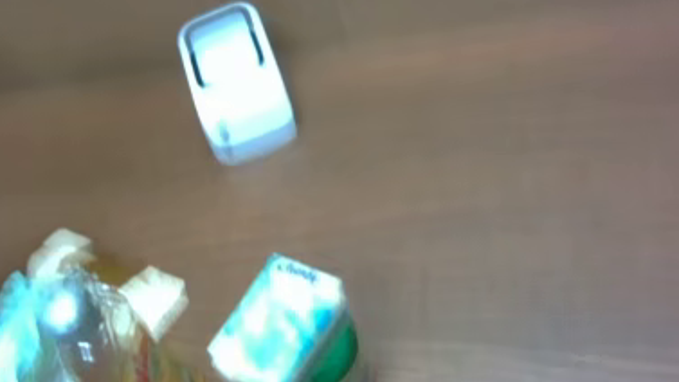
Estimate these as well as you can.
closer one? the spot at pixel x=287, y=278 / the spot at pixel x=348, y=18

the spot at pixel x=287, y=278

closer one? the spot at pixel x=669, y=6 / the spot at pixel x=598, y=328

the spot at pixel x=598, y=328

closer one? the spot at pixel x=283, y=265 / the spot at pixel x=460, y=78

the spot at pixel x=283, y=265

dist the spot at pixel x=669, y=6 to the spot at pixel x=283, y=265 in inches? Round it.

18 inches

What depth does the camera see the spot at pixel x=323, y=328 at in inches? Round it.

13 inches

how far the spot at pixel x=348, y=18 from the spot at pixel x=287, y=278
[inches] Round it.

16 inches

